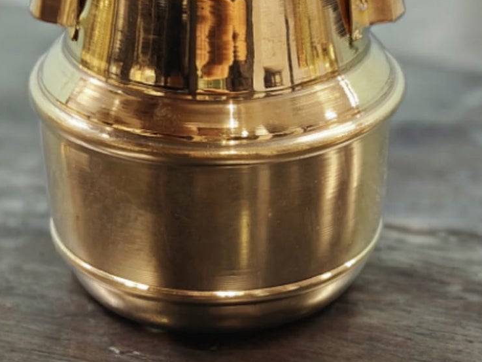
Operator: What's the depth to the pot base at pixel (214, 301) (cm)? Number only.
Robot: 39.0
